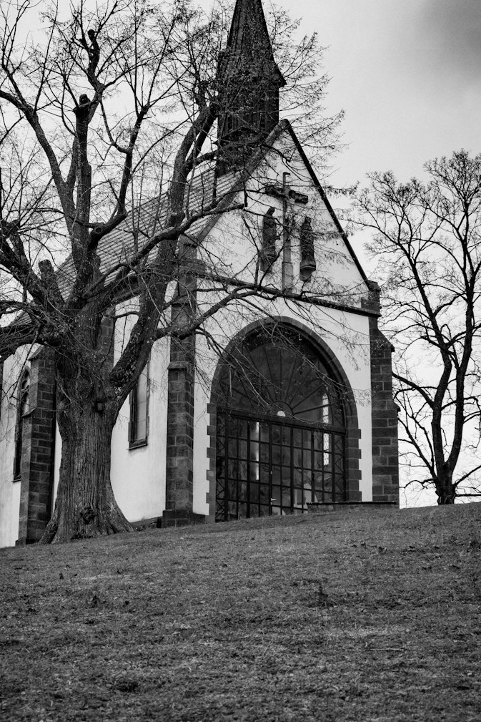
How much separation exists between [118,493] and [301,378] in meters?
5.14

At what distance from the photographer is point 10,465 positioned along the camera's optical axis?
29.5 m

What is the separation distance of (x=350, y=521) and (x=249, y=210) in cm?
735

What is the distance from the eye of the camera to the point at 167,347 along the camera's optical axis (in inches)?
916

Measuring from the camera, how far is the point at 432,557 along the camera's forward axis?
10820 millimetres

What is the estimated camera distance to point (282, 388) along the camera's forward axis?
24950mm

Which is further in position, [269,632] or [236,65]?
[236,65]

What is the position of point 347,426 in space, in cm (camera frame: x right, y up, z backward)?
(257, -155, -2543)

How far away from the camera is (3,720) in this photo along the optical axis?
238 inches

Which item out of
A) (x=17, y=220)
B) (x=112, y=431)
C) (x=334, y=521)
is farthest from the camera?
(x=112, y=431)

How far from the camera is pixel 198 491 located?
22.4 m

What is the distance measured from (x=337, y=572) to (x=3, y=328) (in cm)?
1001

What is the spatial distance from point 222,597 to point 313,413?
16384 mm

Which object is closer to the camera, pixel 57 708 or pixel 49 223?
pixel 57 708

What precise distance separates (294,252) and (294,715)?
2015 centimetres

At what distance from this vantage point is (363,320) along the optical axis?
26612mm

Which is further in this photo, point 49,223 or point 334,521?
point 49,223

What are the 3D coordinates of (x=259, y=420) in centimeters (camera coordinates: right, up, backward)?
(44, -135, -2418)

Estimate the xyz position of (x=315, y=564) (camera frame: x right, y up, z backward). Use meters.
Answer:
(0.75, -2.03, -10.65)

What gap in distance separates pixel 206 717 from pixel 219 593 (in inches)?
129

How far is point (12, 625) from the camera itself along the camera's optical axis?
8425 mm

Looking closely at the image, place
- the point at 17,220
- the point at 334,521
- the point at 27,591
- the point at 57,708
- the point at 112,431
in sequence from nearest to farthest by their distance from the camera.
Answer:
the point at 57,708
the point at 27,591
the point at 334,521
the point at 17,220
the point at 112,431

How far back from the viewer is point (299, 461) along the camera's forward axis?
81.0ft
